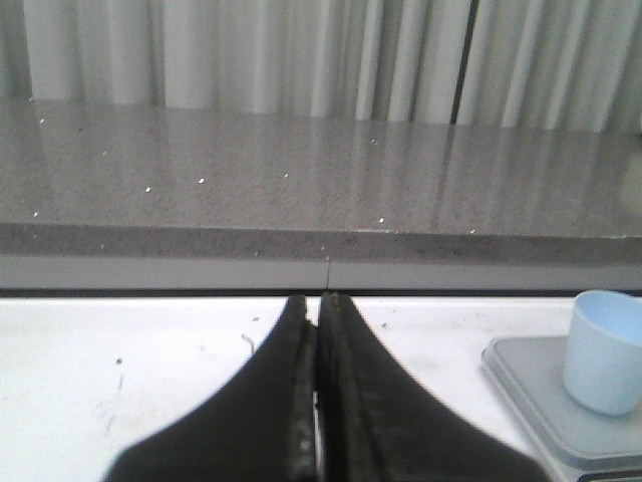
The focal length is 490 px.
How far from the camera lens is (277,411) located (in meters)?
0.070

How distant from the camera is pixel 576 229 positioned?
63.4cm

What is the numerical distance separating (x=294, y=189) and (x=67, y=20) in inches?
28.59

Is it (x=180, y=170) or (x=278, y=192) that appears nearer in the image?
(x=278, y=192)

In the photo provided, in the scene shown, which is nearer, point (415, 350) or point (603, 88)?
point (415, 350)

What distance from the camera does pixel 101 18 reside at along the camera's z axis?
3.471ft

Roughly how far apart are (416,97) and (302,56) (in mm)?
301

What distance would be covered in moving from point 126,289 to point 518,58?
1024 millimetres

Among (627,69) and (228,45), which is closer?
(228,45)

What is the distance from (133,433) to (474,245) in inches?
16.50

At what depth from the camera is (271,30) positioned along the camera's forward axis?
42.84 inches

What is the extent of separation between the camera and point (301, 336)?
10.2cm

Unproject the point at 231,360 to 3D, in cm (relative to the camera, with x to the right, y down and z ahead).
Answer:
(-9.1, 14.3, 49.5)

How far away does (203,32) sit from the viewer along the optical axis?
1.082 meters

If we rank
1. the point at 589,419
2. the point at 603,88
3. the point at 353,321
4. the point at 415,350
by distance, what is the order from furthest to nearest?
the point at 603,88 → the point at 415,350 → the point at 589,419 → the point at 353,321

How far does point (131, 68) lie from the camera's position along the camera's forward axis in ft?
3.613

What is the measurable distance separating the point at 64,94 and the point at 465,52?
3.047 ft

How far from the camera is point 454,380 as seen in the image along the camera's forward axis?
1.620 feet

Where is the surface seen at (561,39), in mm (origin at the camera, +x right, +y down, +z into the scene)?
(575, -430, 1193)

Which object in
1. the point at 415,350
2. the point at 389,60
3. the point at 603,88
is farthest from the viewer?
the point at 603,88

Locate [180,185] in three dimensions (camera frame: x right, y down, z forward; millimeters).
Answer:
(-193, -46, 672)

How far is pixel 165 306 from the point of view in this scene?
568mm

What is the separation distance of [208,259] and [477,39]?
2.913ft
